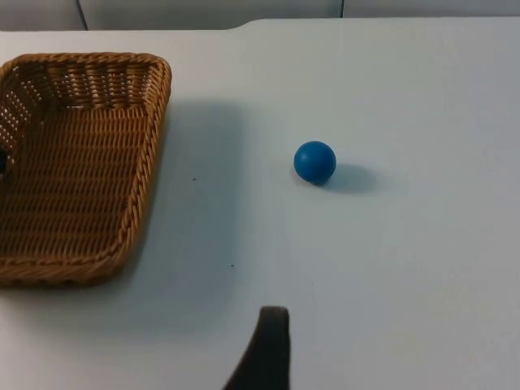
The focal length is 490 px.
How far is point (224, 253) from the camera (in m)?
0.474
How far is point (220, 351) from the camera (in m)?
0.409
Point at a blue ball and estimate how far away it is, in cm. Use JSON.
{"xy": [314, 158], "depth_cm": 50.0}
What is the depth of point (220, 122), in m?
0.600
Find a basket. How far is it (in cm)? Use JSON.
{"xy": [82, 115], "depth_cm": 59.8}
